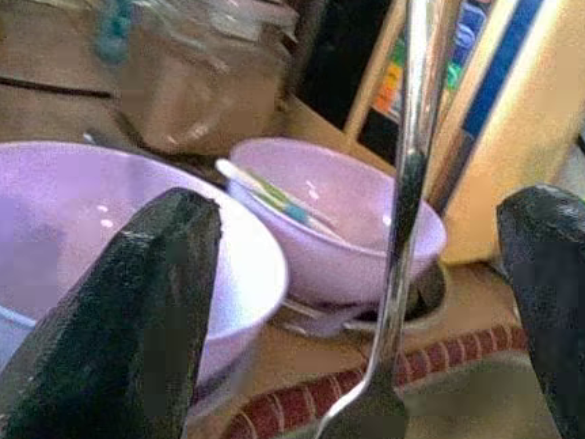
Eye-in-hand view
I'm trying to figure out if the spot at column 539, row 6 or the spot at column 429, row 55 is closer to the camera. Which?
The spot at column 429, row 55.

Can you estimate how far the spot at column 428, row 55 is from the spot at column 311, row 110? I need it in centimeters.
41.9 centimeters.

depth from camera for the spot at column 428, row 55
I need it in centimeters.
8.4 centimeters.

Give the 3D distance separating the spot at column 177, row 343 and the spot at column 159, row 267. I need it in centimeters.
1.2 centimeters.

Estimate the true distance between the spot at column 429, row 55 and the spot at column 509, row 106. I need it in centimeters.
30.1 centimeters.

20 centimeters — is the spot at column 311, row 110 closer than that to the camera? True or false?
False.

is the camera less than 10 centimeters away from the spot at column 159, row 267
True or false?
True.

